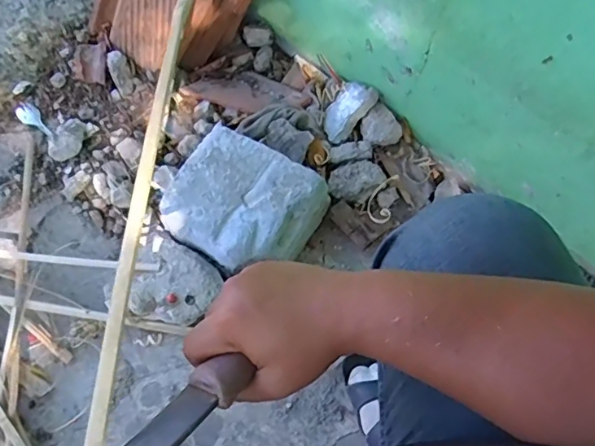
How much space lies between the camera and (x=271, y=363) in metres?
0.361

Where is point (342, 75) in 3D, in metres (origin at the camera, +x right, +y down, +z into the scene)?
(0.082, -0.269, 0.973)

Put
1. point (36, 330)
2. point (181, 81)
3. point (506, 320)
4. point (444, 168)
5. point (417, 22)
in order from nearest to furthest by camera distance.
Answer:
point (506, 320) → point (417, 22) → point (36, 330) → point (444, 168) → point (181, 81)

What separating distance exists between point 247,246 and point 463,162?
0.376m

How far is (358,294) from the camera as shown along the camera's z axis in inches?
13.92

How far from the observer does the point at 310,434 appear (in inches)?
29.28

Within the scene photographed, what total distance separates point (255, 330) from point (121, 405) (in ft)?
1.706

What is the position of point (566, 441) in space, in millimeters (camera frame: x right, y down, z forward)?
(158, 129, 312)

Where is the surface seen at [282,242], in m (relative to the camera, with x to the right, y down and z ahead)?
(-0.022, 0.030, 0.827)

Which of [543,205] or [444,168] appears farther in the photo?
[444,168]

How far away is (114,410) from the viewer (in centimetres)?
77.7

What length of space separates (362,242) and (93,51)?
2.089 feet

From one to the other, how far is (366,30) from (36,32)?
644 millimetres

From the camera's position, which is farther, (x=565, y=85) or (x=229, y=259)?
(x=229, y=259)

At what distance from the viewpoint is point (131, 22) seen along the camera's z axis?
0.993 meters

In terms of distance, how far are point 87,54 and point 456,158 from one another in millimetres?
716

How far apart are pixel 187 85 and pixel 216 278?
0.393 meters

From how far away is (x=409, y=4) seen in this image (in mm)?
744

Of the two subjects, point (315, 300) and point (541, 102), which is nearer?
point (315, 300)

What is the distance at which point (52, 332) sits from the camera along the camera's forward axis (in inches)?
32.83

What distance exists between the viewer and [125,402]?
78.4 cm

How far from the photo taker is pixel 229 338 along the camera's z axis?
1.175 feet

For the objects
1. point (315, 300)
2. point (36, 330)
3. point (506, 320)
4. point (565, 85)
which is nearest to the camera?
point (506, 320)
